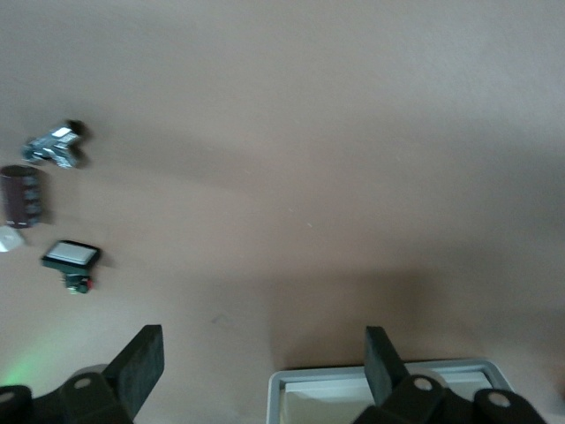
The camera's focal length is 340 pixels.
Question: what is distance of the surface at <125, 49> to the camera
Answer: 295 mm

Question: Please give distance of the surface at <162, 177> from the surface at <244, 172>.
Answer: 84 mm

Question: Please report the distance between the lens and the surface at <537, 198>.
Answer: 333 mm

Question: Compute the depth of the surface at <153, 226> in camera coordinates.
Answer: 371 mm

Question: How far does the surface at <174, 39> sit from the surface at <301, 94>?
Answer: 118 mm

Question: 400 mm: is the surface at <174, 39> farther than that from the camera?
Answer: nope

